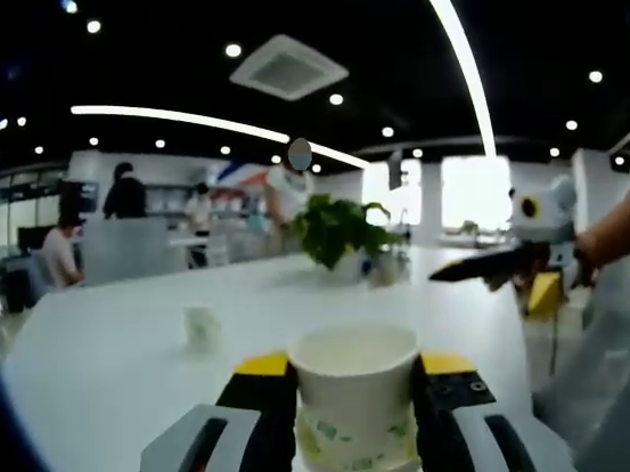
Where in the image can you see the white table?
(96, 392)

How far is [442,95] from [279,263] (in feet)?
11.033

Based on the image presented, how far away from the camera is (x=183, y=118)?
2.927 metres

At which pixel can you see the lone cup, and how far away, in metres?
(199,326), 0.324 metres

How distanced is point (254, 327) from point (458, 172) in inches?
226.18

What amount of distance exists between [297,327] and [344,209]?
0.438 meters

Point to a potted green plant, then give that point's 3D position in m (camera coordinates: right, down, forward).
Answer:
(341,228), at (0.079, -0.022, 0.732)

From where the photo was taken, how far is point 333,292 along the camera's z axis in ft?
2.312

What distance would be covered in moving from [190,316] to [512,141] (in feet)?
17.306

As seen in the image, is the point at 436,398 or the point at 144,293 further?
the point at 144,293

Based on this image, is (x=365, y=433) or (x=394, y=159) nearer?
(x=365, y=433)

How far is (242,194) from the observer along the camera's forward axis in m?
5.499

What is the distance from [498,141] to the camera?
3.431m

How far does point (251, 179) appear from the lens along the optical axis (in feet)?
18.763

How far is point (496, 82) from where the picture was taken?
2042 mm

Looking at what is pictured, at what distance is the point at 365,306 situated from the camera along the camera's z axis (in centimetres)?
57.4

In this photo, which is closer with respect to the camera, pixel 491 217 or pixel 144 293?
pixel 144 293

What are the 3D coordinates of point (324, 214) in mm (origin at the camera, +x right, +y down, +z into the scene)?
(28, -64, 739)

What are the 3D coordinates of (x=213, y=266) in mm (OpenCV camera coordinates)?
(-1151, 322, 2563)

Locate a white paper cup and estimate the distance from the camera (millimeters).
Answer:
(353, 403), 80 millimeters

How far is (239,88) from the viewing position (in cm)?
289.1
